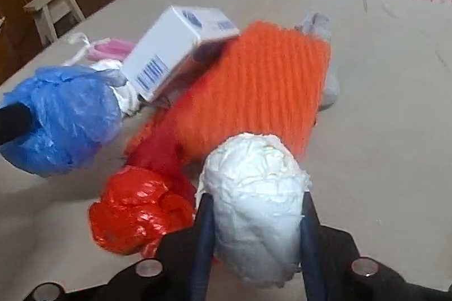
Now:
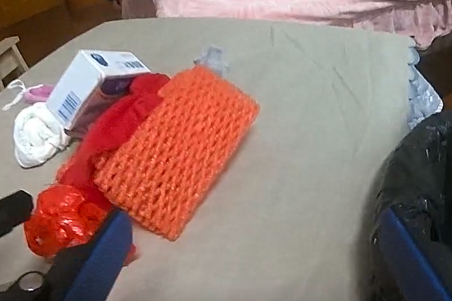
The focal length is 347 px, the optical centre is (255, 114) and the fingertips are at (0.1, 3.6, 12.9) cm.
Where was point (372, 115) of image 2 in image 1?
out of view
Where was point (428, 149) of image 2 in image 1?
out of view
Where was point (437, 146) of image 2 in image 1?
out of view
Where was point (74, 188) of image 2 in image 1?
[153, 174]
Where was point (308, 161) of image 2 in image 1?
[418, 154]
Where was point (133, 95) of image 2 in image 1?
[225, 62]
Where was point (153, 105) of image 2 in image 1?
[249, 76]
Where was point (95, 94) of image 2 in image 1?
[186, 61]
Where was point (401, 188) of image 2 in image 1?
out of view
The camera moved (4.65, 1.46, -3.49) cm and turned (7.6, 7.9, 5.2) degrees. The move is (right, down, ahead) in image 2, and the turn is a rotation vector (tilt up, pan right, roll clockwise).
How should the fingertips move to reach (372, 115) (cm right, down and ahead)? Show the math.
Same point in image 1: out of view, so can't triangulate
Estimated depth ≈ 30.4 cm
Right of the camera ≈ 10.7 cm
Down from the camera ≈ 0.1 cm
From the fingertips = (right, down, depth) - fingertips = (10.7, 0.1, 30.4) - (0.1, 3.6, 12.9) = (10.6, -3.5, 17.5) cm
Between the fingers? no
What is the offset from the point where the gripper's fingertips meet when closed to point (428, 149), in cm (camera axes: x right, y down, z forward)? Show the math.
Same point in image 1: out of view, so can't triangulate
Estimated depth ≈ 23.6 cm
Right of the camera ≈ 12.9 cm
Down from the camera ≈ 2.6 cm
From the fingertips = (right, down, depth) - fingertips = (12.9, 2.6, 23.6) - (0.1, 3.6, 12.9) = (12.8, -1.0, 10.7) cm
Between the fingers? no
